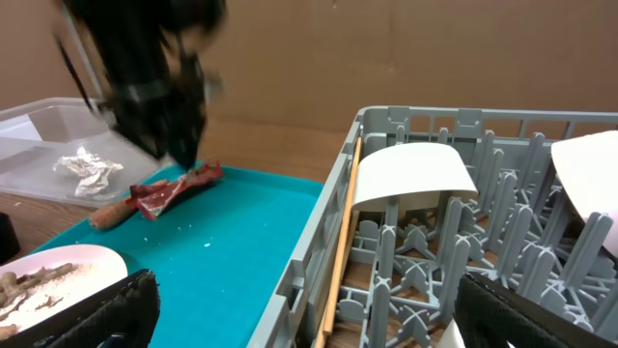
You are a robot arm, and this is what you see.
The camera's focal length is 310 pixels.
**How much further along its pointing direction must the tool tip go to reach the level of the teal tray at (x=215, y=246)?
1. 17.4 inches 2. 8.8 inches**
2

**The teal tray is on the left or the right of the end effector?
1. left 2. right**
1

**Estimate the sideways and vertical offset of the grey rack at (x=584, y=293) from the gripper's line of sight.
1. right 9.2 inches, then down 5.2 inches 2. left 9.2 inches, then up 5.2 inches 3. left 9.2 inches, then down 5.2 inches 4. right 9.2 inches, then up 5.2 inches**
1

**Need depth of the grey rack from the camera.
1. 10.4 inches 2. 39.0 inches 3. 25.1 inches 4. 16.1 inches**
1

